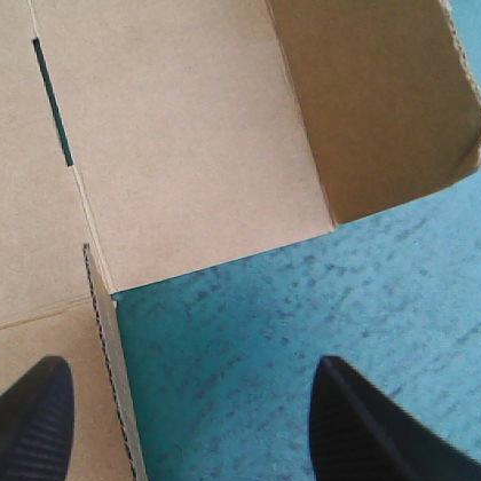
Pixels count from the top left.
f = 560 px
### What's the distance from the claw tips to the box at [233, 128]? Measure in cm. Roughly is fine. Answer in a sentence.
The straight-line distance between the gripper tips and the box at [233, 128] is 15 cm.

